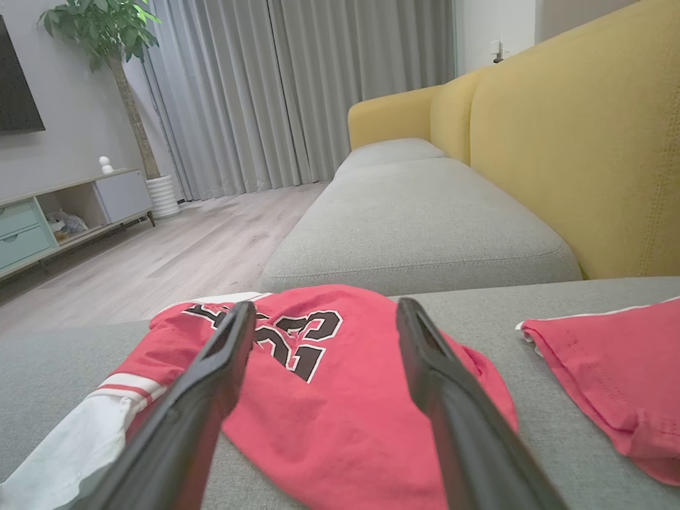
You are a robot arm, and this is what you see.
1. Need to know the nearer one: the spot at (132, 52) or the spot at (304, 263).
The spot at (304, 263)
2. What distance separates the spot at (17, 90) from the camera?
2.12 meters
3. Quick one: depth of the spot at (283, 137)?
3.60 meters
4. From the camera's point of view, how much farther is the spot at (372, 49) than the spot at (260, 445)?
3.05 meters
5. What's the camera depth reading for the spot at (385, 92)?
3.37 meters
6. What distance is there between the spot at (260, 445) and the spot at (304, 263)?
0.44 meters
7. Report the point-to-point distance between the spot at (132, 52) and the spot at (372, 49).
1.99 meters
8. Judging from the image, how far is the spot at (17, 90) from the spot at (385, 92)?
2.80 meters
